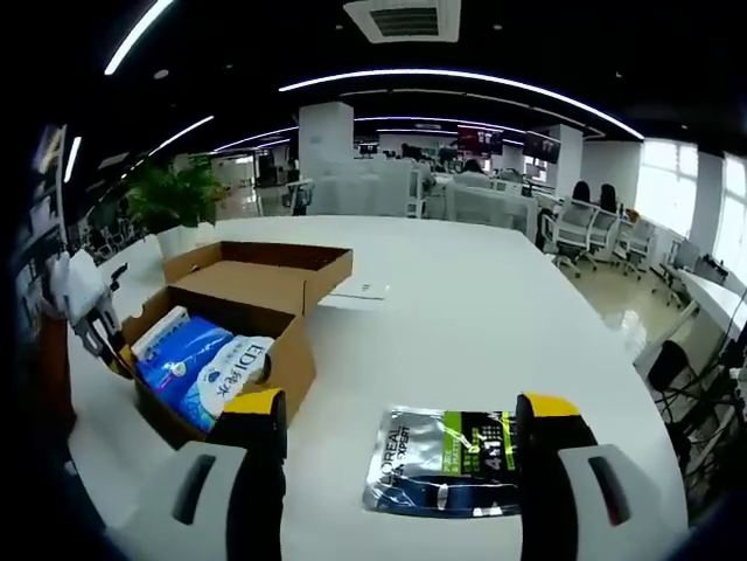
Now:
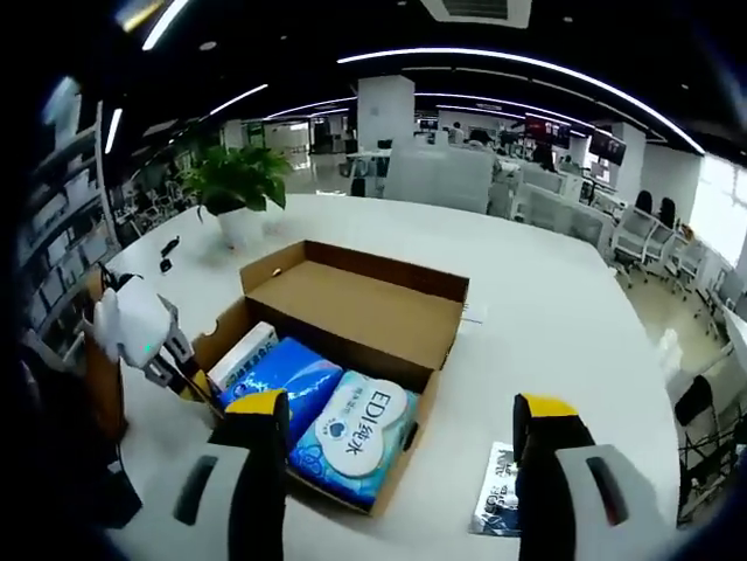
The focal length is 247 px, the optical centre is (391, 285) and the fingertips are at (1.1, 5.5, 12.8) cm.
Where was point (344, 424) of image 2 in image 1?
[220, 372]
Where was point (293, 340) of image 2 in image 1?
[200, 318]
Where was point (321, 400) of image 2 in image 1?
[210, 357]
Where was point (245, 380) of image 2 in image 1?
[157, 349]
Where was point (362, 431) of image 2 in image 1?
[232, 377]
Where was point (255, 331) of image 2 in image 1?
[171, 313]
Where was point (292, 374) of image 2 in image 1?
[192, 339]
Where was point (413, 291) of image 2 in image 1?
[307, 270]
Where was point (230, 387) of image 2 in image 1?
[146, 356]
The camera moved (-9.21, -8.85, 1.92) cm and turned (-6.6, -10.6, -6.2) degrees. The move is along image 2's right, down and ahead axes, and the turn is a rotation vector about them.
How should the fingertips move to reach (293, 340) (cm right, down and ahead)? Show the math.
Match in image 1: (200, 318)
Lens distortion: significant, but it mostly cancels in the depth
Corrected for the turn = (200, 318) rotated by (6.6, 10.6, 6.2) degrees = (264, 271)
Disparity in y = 271 − 340 = -69 px
Pixels from centre = 271 − 285 = -14 px
Depth = (focal length × move down − pixels from centre × move ahead) ÷ disparity = (247 × (-8.85) − (-14) × 1.92) ÷ (-69) = (-2185.95 − (-26.88)) ÷ (-69) = -2159.07 ÷ (-69) = 31.3 cm
Right of the camera ≈ -13.4 cm
Down from the camera ≈ 7.6 cm
From the fingertips = (right, down, depth) − fingertips = (-13.4, 7.6, 31.3) − (1.1, 5.5, 12.8) = (-14.5, 2.1, 18.5) cm
If I closed now, would that point be between the fingertips? no
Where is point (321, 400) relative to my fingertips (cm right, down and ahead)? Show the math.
Match in image 1: (210, 357)
Lens distortion: significant, but it mostly cancels in the depth
Corrected for the turn = (210, 357) rotated by (6.6, 10.6, 6.2) degrees = (271, 306)
Disparity in y = 306 − 400 = -94 px
Pixels from centre = 306 − 285 = 21 px
Depth = (focal length × move down − pixels from centre × move ahead) ÷ disparity = (247 × (-8.85) − 21 × 1.92) ÷ (-94) = (-2185.95 − 40.32) ÷ (-94) = -2226.27 ÷ (-94) = 23.7 cm
Right of the camera ≈ -7.5 cm
Down from the camera ≈ 12.4 cm
From the fingertips = (right, down, depth) − fingertips = (-7.5, 12.4, 23.7) − (1.1, 5.5, 12.8) = (-8.6, 6.9, 10.9) cm
If I closed now, would that point be between the fingertips? no
